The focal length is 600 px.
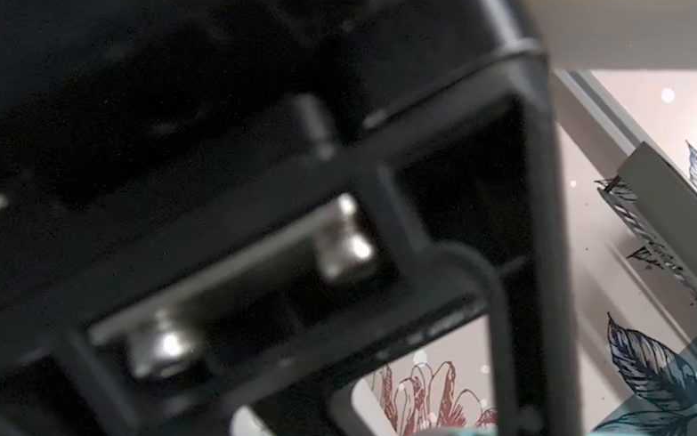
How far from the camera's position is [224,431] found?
68 mm

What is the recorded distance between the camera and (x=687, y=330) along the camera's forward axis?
0.580 metres

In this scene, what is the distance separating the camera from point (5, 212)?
0.063 meters

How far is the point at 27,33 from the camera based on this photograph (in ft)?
0.183

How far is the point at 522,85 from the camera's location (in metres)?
0.051

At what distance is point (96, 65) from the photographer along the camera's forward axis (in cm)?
5.5
